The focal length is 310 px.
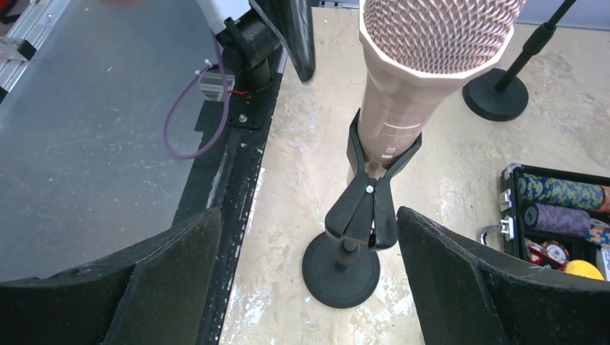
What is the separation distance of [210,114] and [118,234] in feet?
0.795

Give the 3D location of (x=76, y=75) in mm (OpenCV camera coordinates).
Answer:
(-452, -195, 595)

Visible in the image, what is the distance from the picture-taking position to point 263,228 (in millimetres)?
472

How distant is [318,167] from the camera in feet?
1.680

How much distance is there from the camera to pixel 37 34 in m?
0.639

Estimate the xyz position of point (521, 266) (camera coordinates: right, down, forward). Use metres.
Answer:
(0.052, 0.022, 0.076)

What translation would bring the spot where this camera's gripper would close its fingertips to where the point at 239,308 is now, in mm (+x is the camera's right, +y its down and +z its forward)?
(-96, 155, 279)

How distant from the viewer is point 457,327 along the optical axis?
8.7cm

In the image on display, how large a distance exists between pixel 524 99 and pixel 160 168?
0.631 meters

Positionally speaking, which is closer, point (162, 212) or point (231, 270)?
point (231, 270)

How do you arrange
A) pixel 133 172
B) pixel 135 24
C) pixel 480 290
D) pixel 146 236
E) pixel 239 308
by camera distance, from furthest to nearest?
1. pixel 135 24
2. pixel 133 172
3. pixel 146 236
4. pixel 239 308
5. pixel 480 290

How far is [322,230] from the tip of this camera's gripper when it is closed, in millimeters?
326

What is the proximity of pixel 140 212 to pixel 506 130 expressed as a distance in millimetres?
616

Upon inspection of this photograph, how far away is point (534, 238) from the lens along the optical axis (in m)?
0.439

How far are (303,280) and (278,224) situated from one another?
0.090m

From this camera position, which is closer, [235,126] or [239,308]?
[239,308]

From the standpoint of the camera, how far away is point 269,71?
1.823ft

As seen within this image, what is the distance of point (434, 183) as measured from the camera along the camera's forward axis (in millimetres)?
494

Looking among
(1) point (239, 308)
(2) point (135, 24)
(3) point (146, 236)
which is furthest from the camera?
(2) point (135, 24)

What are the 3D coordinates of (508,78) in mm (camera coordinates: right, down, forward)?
(329, -163, 514)

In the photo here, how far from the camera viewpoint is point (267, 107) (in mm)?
555

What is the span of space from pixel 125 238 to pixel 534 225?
1.931ft

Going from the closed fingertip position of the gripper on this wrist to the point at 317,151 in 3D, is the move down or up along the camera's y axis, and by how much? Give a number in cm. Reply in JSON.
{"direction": "up", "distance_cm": 6.9}

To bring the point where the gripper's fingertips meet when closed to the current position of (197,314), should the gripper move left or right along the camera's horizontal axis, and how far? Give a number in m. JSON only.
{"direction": "left", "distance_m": 0.042}

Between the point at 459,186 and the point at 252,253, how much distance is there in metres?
0.336

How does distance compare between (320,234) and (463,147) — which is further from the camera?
(463,147)

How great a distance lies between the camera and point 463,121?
1.771ft
